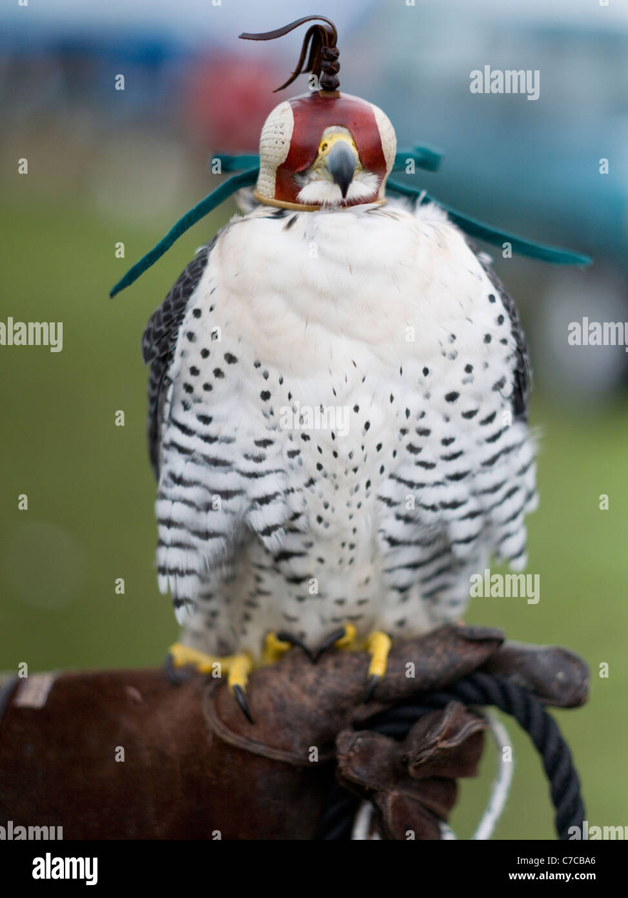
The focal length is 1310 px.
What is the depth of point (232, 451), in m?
0.587
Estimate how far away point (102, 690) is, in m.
0.660
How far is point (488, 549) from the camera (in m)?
0.660
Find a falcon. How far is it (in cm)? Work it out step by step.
Location: (331, 405)
Edges: (315, 658), (331, 33)
Size in the image = sqrt((331 - 315)**2 + (658 - 33)**2) = 625 px
Real size ~ 28.0 cm
Distance from the camera = focal length * real size / size in the image = 1310 * 28.0 / 625 = 58.7 cm
